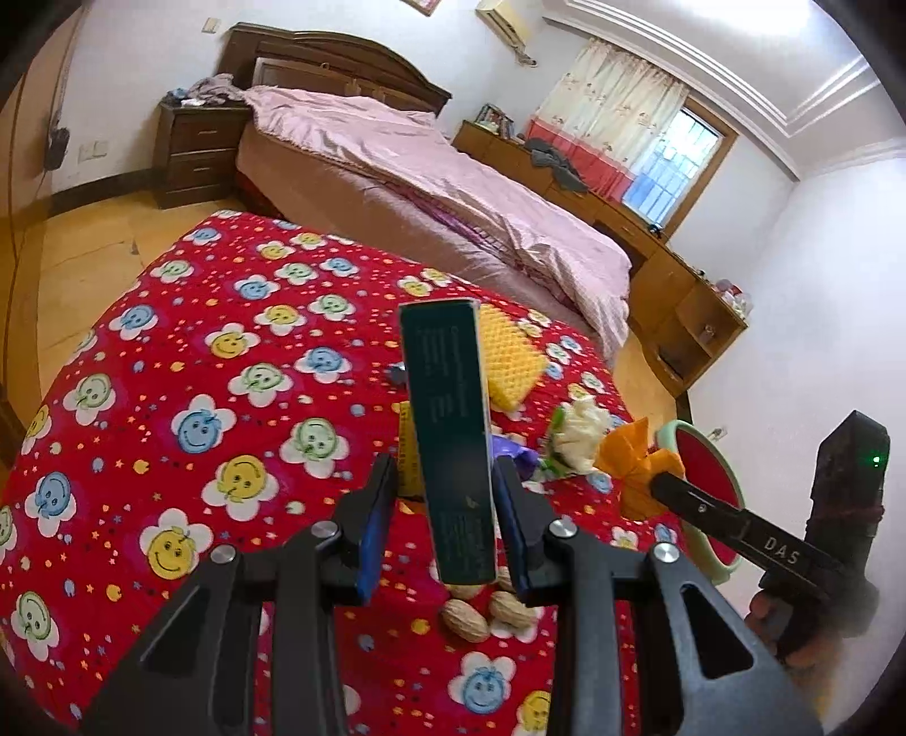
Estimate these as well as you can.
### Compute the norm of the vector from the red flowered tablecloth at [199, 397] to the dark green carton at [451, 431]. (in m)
0.176 m

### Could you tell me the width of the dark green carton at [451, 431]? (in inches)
0.8 in

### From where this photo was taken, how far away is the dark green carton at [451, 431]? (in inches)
3.5 in

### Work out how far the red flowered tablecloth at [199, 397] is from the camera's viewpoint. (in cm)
17.4 cm

